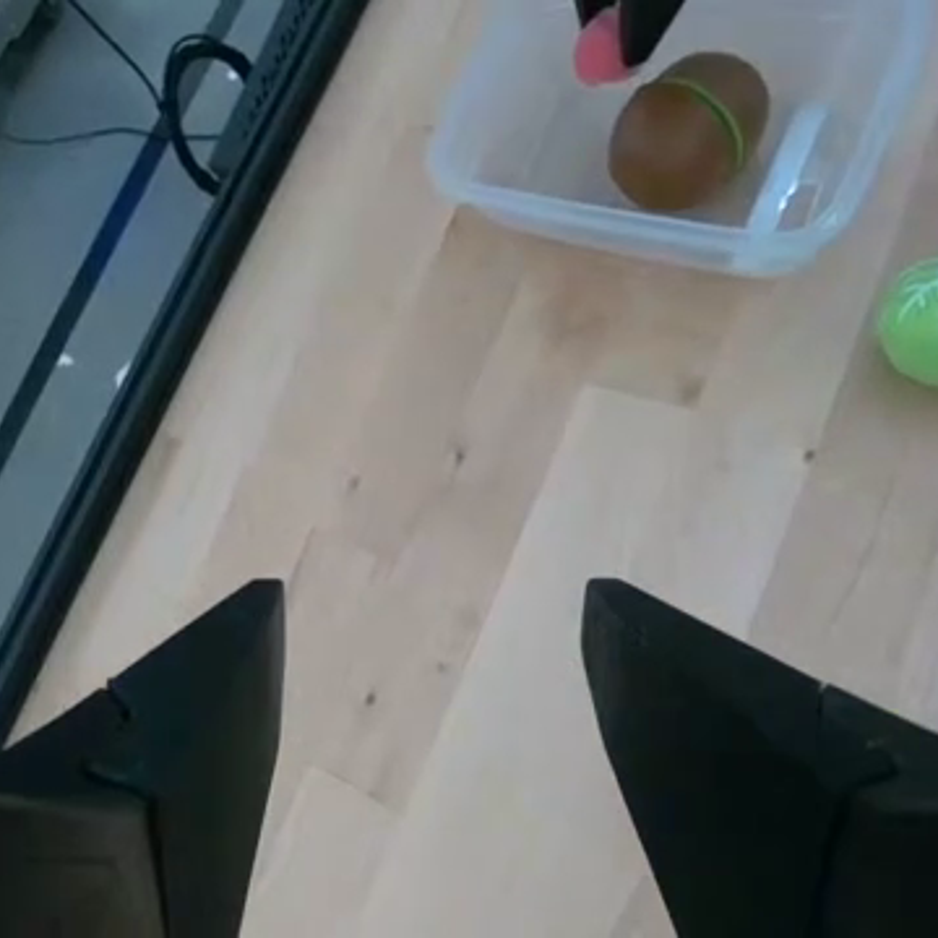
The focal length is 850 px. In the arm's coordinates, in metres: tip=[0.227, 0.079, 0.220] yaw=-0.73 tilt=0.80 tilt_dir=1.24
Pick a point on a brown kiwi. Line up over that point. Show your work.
Brown kiwi: at (689, 128)
Going straight down, the gripper lands at: (631, 743)
Offset right in the image ≈ 0.053 m
Offset up in the image ≈ 0.222 m
Image right, in the arm's axes = (cos(yaw), sin(yaw)) = (cos(-0.73), sin(-0.73)) = (0.745, -0.667)
Image up, in the arm's axes = (-sin(yaw), cos(yaw)) = (0.667, 0.745)
Move = offset right * image right + offset up * image up = 0.053 * (0.745, -0.667) + 0.222 * (0.667, 0.745) = (0.188, 0.130) m
Target = tip + move = (0.227, 0.079) + (0.188, 0.130) = (0.415, 0.209) m
Distance to move = sqrt(0.188^2 + 0.130^2) = 0.229 m
Lined up to begin with (within 0.02 m)? 0.229 >= 0.02, so no
